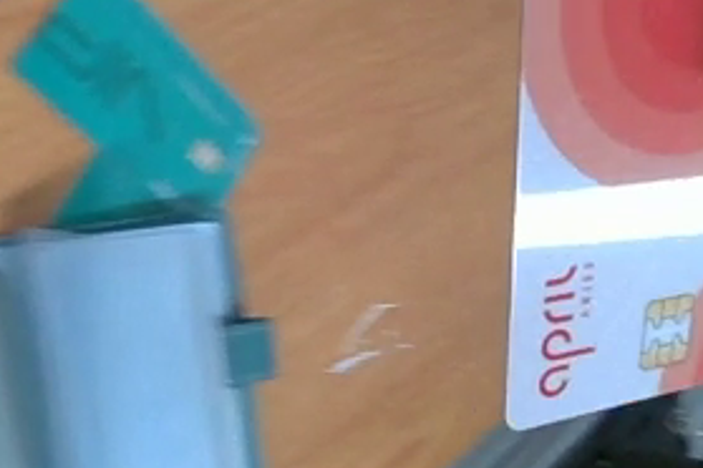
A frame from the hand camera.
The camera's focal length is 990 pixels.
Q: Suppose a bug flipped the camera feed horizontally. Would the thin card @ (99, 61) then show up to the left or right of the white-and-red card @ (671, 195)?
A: right
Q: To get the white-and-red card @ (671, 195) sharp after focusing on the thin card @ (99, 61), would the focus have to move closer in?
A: yes
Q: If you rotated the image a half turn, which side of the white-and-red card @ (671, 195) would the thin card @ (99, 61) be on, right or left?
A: right
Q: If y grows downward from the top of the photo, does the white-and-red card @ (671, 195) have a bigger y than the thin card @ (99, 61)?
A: yes
